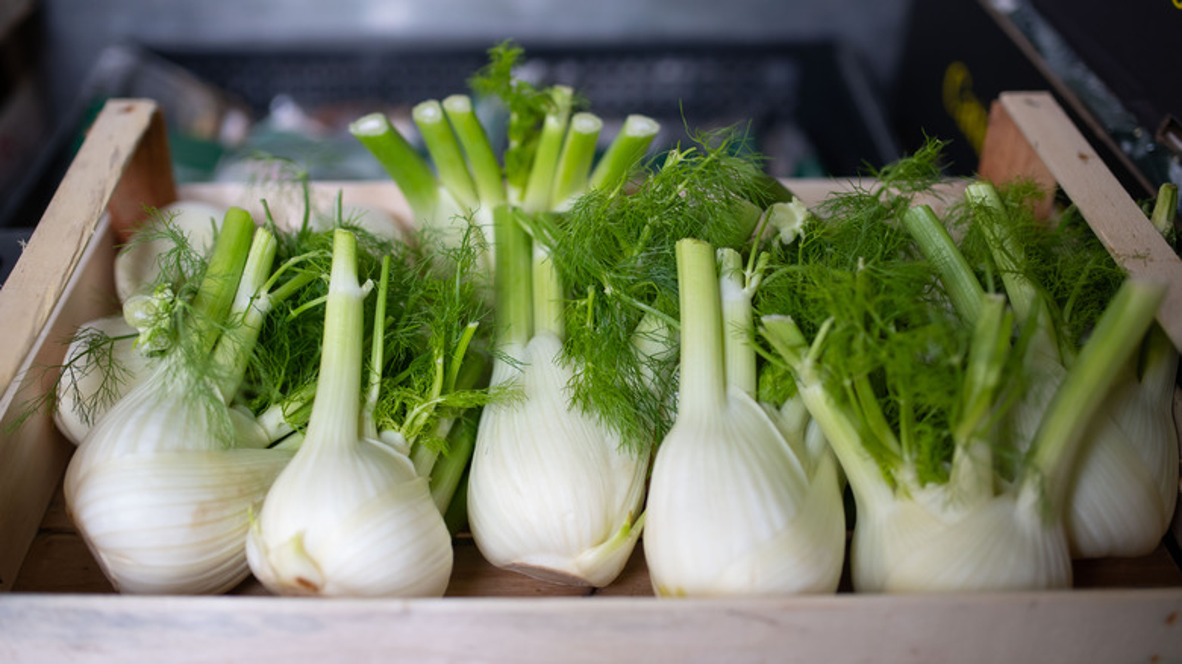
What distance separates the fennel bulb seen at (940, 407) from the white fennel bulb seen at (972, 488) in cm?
4.0 cm.
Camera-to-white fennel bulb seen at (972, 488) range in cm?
56.8 cm.
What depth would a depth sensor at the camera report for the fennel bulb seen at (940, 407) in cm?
57.1 cm.
